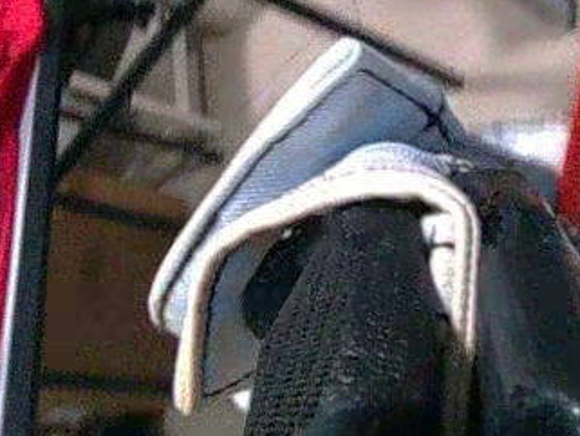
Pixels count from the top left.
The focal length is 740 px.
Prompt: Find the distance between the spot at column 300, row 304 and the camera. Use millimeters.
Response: 69 mm

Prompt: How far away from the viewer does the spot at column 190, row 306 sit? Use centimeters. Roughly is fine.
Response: 11 cm

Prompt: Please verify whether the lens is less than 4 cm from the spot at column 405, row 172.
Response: No

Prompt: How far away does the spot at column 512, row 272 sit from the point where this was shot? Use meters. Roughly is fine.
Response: 0.07 m

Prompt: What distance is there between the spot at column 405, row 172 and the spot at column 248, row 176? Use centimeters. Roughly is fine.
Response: 3 cm

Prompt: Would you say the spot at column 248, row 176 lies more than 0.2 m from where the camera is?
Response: No

